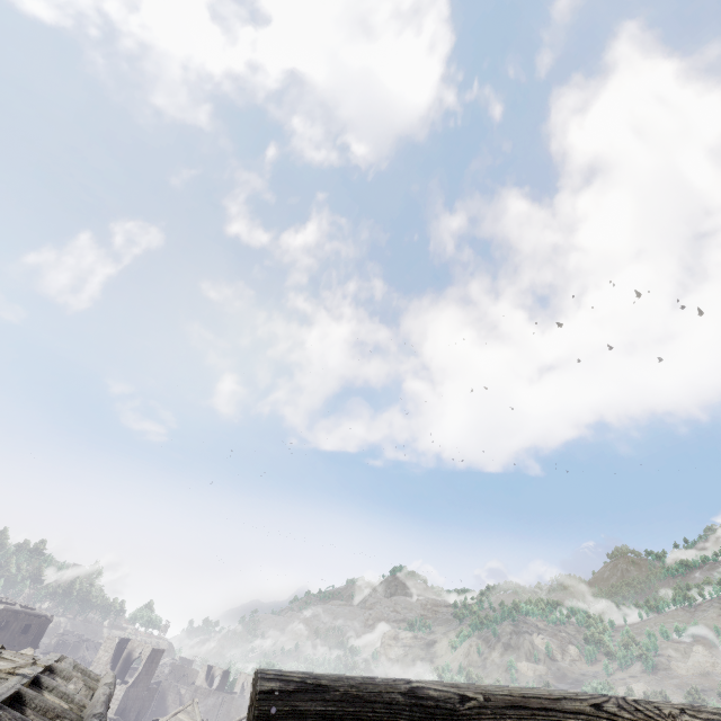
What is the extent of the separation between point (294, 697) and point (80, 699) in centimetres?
1360

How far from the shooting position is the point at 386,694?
8.43 ft

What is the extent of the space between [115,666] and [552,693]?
236ft

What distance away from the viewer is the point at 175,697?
66.5 meters

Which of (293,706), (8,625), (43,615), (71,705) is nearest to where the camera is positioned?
(293,706)

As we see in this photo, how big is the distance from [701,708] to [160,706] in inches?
3748

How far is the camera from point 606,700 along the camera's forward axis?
10.1 feet

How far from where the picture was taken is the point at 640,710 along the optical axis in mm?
3080

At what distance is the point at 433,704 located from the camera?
2605 mm

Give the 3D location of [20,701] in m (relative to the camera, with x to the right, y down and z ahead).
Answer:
(-8.07, 8.10, 8.57)

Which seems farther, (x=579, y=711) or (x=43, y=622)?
(x=43, y=622)

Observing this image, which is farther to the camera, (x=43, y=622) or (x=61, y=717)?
(x=43, y=622)

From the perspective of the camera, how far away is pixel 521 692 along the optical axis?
292 cm

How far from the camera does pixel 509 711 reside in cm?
274

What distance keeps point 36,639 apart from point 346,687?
6176 centimetres

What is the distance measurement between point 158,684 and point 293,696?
94.1 metres

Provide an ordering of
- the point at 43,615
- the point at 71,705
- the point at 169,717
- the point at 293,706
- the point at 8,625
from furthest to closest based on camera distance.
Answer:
the point at 43,615 > the point at 8,625 > the point at 169,717 > the point at 71,705 > the point at 293,706

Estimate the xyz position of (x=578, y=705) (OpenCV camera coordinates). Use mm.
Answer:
(1782, 2823, 2947)

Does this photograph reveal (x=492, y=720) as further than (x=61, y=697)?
No

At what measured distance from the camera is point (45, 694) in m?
10.1

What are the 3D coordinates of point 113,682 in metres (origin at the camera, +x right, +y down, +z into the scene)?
(-8.48, 11.03, 12.36)

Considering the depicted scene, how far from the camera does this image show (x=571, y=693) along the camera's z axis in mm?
3066

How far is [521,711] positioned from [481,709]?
350 millimetres
